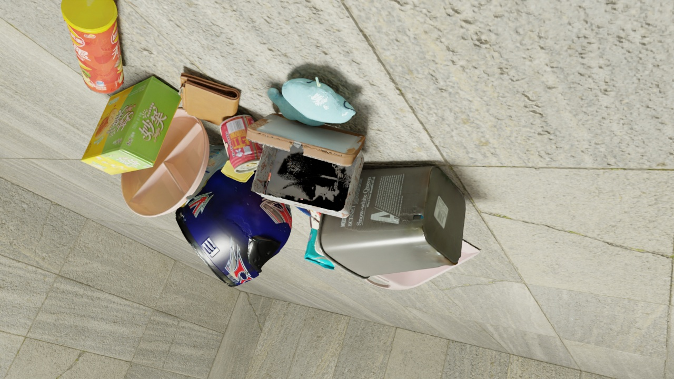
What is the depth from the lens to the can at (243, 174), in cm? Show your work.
Edge pixels: (221, 170), (254, 172)
Actual size parallel to the image plane ~ 6.9 cm
Size in pixels = sqrt((254 - 221)**2 + (172 - 170)**2) = 33 px
Focal length ~ 480 px
Distance from the camera = focal length * actual size / size in pixels = 480 * 6.9 / 33 = 100.4 cm
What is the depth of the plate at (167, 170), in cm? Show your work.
Edge pixels: (202, 124), (130, 209)
Actual size parallel to the image plane ~ 22.3 cm
Size in pixels = sqrt((202 - 130)**2 + (209 - 124)**2) = 111 px
Distance from the camera = focal length * actual size / size in pixels = 480 * 22.3 / 111 = 96.4 cm
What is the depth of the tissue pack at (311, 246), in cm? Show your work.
Edge pixels: (311, 228), (331, 269)
Actual size parallel to the image plane ~ 13.0 cm
Size in pixels = sqrt((331 - 311)**2 + (269 - 228)**2) = 46 px
Distance from the camera = focal length * actual size / size in pixels = 480 * 13.0 / 46 = 135.7 cm
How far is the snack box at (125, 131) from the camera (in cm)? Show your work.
Edge pixels: (156, 77), (111, 174)
Actual size parallel to the image plane ~ 21.0 cm
Size in pixels = sqrt((156 - 111)**2 + (174 - 77)**2) = 107 px
Distance from the camera = focal length * actual size / size in pixels = 480 * 21.0 / 107 = 94.2 cm
